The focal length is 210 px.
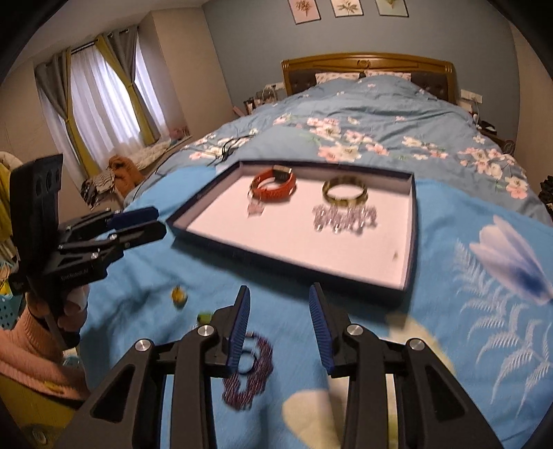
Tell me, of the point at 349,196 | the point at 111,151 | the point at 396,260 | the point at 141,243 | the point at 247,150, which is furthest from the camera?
the point at 111,151

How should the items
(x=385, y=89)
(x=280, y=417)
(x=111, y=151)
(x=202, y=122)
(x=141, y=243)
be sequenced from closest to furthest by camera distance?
(x=280, y=417)
(x=141, y=243)
(x=385, y=89)
(x=111, y=151)
(x=202, y=122)

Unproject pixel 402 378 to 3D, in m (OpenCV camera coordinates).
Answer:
(0.048, 0.054, 0.058)

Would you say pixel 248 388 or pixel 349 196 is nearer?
pixel 248 388

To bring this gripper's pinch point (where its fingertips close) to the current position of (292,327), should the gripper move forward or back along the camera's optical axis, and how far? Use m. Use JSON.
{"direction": "forward", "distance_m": 0.034}

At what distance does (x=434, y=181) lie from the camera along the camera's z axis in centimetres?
24.2

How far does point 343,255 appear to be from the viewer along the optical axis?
204 millimetres

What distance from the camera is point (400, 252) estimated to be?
188 millimetres

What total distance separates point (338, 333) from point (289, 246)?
0.507ft

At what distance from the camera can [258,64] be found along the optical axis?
1916mm

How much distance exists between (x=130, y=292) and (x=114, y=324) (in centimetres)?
5.1

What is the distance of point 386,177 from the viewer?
255mm

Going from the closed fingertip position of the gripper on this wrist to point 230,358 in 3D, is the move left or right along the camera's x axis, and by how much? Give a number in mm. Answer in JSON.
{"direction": "left", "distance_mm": 18}

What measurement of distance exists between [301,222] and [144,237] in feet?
0.565

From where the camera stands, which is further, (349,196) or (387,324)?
(349,196)

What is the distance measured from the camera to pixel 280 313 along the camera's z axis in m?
0.175

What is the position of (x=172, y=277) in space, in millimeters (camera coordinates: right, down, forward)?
(-127, 46, 232)

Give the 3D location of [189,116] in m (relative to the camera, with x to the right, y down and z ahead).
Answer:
(-1.050, -1.469, 2.077)

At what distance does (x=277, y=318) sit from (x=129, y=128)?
277.1 centimetres

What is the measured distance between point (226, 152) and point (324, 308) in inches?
33.09

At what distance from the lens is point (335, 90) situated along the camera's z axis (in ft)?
4.693

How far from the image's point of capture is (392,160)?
0.500m

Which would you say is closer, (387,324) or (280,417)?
(280,417)

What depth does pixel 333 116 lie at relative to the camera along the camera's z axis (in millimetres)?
783

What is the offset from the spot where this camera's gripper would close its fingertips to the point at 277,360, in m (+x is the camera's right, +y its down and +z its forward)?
(-0.001, 0.057, 0.015)

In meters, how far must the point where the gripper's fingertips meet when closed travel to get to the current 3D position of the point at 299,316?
0.052

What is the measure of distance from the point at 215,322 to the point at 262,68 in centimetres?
281.4
